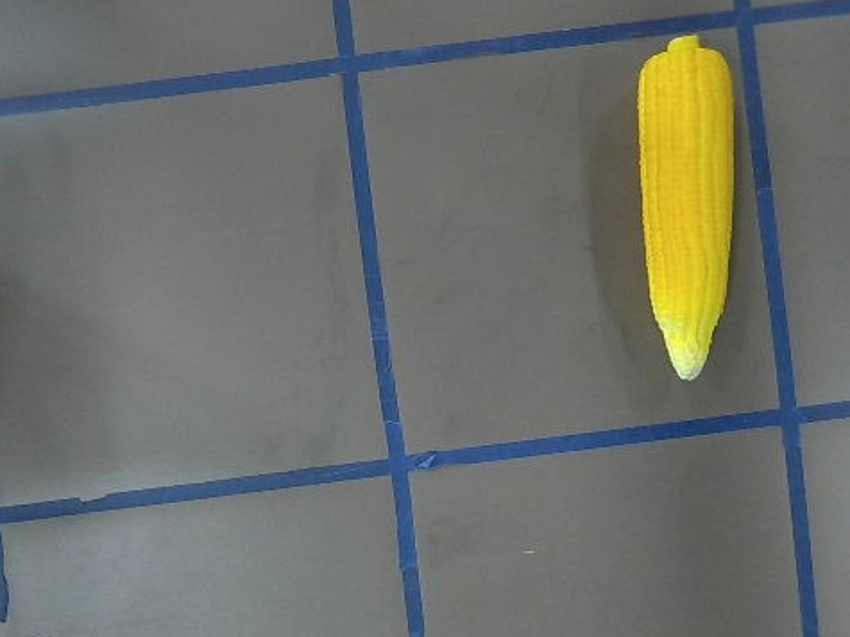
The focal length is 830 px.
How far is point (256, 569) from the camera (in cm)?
49.6
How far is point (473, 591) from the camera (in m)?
0.498
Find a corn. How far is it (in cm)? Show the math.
Location: (684, 83)
Edges: (685, 36), (685, 378)
Size in pixels = 378 - 36 = 342 px
Actual size: about 18.8 cm
Distance from the camera = focal length * actual size / size in pixels = 830 * 18.8 / 342 = 45.6 cm
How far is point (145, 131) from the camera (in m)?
0.485
